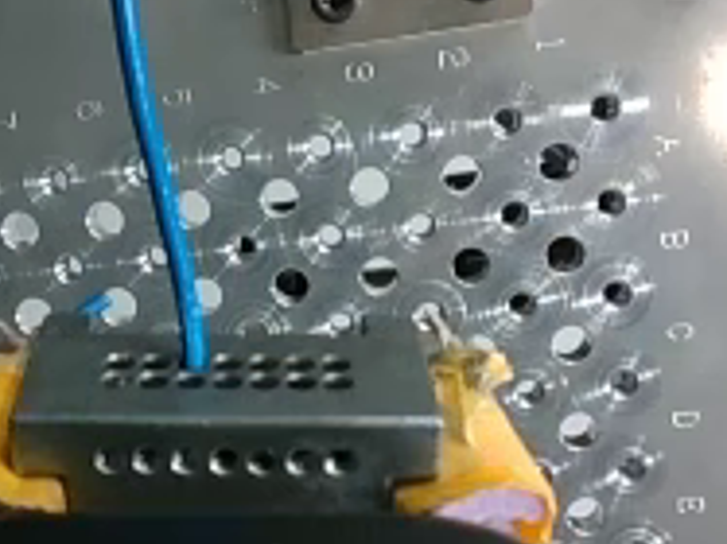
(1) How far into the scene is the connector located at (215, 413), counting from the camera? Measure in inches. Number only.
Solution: 4.5
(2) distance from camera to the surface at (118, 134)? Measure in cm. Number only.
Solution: 26.4
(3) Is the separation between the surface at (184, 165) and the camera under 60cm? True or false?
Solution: true
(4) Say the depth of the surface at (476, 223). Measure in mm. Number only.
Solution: 270
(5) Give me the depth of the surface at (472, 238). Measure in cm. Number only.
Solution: 27.0
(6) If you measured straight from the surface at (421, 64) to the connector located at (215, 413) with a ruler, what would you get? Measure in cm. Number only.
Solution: 16.1
